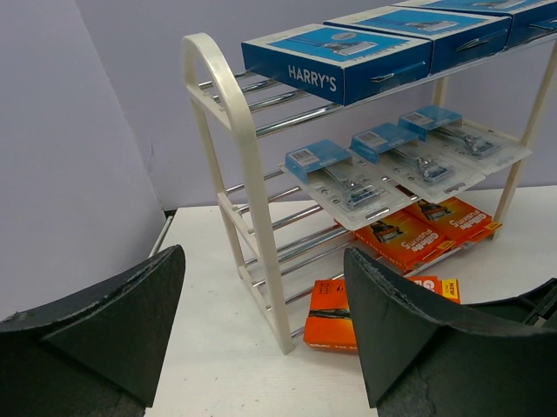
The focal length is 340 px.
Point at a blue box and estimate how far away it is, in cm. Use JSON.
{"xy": [343, 65], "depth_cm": 28.8}
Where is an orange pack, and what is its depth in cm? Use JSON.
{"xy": [411, 243], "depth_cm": 57.2}
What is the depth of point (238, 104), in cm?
27.7
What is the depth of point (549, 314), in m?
0.338
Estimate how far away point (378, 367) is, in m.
0.101
